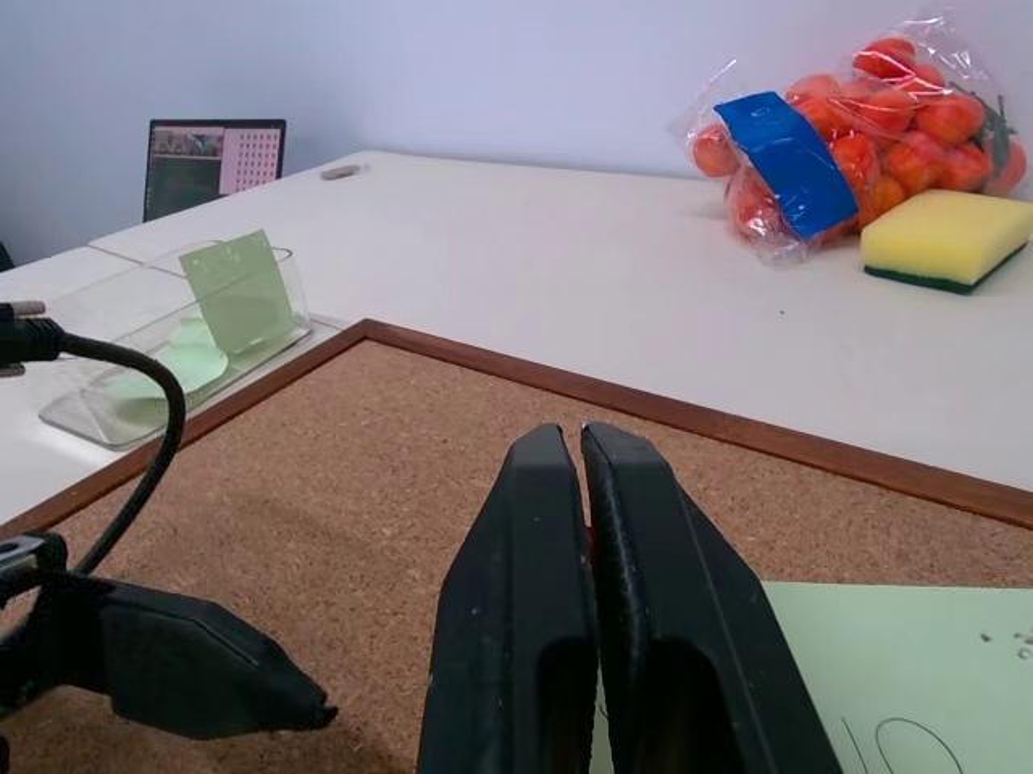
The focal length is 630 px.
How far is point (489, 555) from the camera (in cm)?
6.6
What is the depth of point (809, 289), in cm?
37.3
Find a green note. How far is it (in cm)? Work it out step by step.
Position in the image: (234, 278)
Edge pixels: (222, 244), (258, 344)
Size in the image = sqrt((258 - 222)^2 + (344 - 244)^2) = 106 px
Actual size: about 6.2 cm
Distance = focal length * actual size / size in the image = 630 * 6.2 / 106 = 36.8 cm
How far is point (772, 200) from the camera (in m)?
0.415
